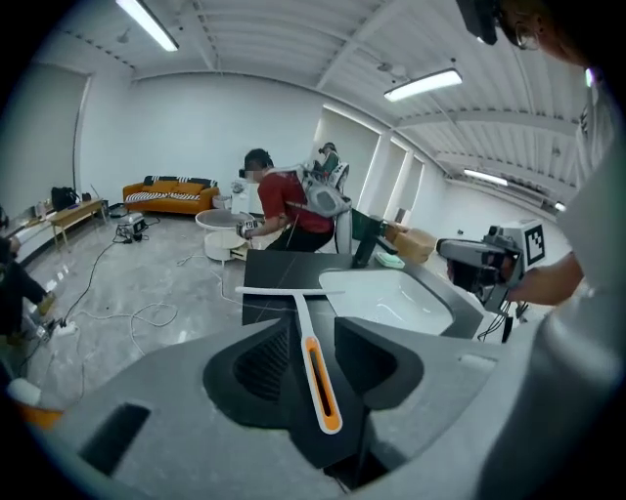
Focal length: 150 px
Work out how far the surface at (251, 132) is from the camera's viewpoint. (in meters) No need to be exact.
around 2.2 m
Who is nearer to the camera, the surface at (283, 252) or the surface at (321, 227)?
the surface at (283, 252)
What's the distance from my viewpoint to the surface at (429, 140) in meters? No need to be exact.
around 2.7 m
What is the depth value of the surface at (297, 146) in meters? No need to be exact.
around 2.6 m
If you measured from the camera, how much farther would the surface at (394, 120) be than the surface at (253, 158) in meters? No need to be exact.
around 1.6 m
